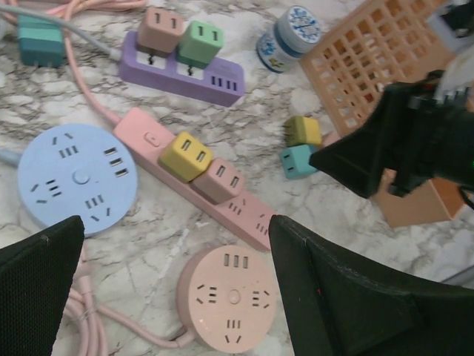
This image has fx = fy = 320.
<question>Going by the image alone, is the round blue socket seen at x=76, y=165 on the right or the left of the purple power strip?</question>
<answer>left</answer>
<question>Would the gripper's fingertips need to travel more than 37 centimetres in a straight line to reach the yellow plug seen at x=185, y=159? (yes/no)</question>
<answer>no</answer>
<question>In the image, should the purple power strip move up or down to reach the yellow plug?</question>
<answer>down</answer>
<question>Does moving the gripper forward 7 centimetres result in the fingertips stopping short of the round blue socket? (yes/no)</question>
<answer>yes</answer>
